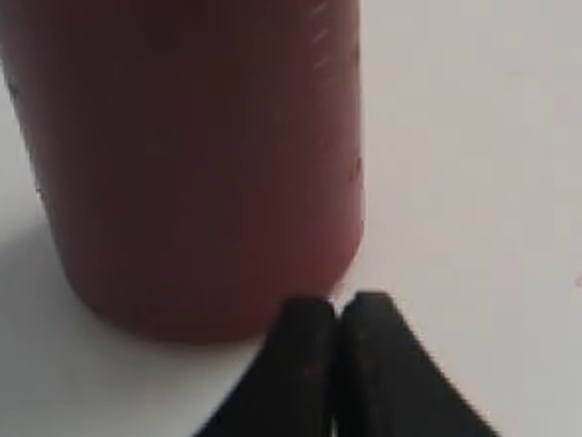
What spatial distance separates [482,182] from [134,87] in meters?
0.109

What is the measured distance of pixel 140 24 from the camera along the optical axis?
14.8 centimetres

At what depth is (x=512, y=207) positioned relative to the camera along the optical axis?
23.0 cm

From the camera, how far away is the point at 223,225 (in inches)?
7.09

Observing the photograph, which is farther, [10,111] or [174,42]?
[10,111]

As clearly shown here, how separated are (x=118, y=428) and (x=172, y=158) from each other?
5.7cm

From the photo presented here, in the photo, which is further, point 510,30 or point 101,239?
point 510,30

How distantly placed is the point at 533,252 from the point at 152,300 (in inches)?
3.38

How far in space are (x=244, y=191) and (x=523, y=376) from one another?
0.223 feet

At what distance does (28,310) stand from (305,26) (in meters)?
0.096

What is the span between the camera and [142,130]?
163 millimetres

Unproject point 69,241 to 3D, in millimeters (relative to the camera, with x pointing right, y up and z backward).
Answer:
(-44, -4, -197)

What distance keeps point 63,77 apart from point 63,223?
0.043 m

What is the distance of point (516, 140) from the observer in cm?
24.9

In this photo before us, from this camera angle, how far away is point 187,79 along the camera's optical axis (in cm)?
15.6

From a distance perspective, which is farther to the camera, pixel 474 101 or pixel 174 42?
pixel 474 101

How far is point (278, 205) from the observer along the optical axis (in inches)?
7.19

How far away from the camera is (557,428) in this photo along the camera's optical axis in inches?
7.27

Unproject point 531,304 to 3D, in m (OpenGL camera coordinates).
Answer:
(0.052, -0.018, -0.208)

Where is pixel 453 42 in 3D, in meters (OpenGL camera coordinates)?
(0.049, 0.053, -0.285)

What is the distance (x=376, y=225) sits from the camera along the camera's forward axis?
229mm
